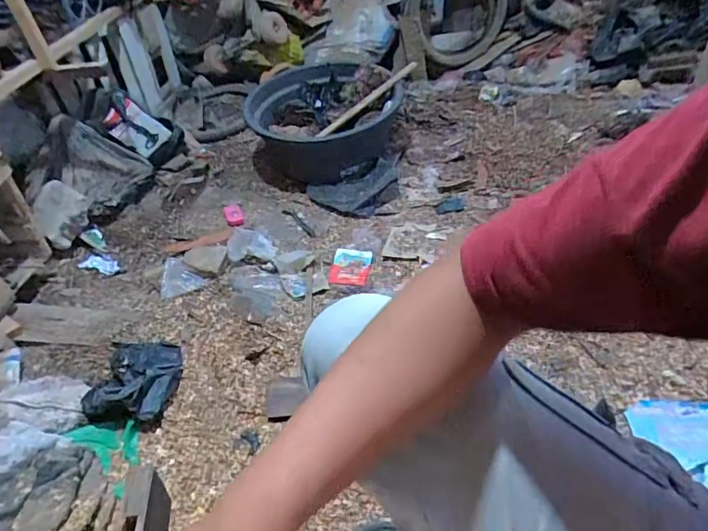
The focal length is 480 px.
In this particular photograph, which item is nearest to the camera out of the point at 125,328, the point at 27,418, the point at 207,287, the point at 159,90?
the point at 27,418

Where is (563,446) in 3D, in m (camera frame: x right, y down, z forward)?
(0.170, 0.147, 0.405)

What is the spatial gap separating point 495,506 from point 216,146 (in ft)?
6.032

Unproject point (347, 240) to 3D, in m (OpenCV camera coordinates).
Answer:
(-0.020, -0.071, 1.376)

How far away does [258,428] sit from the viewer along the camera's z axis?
88.1 cm

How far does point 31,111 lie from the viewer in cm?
177.6

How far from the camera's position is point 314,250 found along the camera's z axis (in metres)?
1.361

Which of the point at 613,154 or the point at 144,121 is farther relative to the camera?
the point at 144,121

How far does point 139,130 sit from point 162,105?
44.2cm

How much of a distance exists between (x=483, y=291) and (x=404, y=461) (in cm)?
15.8

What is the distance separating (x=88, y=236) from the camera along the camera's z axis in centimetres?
144.7

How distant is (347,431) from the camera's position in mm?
336

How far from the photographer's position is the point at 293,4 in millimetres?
2180

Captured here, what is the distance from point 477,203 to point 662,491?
44.96 inches

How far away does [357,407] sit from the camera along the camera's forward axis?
0.337 meters

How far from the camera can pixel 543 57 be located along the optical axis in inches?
101.64

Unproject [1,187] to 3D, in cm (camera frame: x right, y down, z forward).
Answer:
(-82.5, -18.2, 108.5)

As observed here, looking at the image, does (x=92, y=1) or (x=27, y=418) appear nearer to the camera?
(x=27, y=418)

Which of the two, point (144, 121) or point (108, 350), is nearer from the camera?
point (108, 350)

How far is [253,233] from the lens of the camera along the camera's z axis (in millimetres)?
1334

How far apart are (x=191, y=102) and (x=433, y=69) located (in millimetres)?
1233

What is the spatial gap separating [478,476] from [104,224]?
148.1 cm

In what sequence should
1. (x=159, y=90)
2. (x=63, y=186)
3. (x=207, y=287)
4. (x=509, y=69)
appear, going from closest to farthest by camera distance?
(x=207, y=287) → (x=63, y=186) → (x=159, y=90) → (x=509, y=69)
